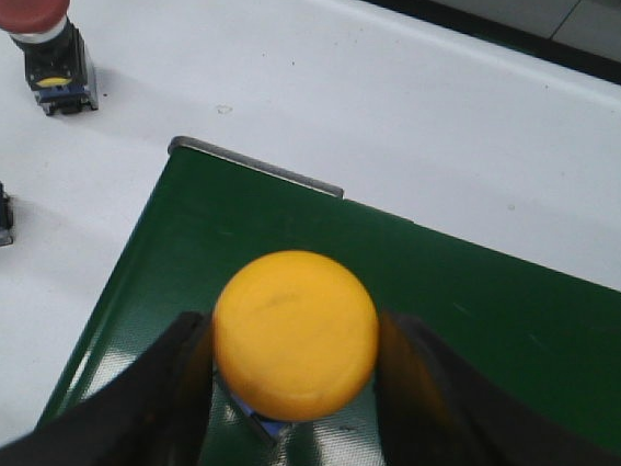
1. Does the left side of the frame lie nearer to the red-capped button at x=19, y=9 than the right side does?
yes
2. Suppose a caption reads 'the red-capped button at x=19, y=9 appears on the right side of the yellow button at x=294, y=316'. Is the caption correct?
no
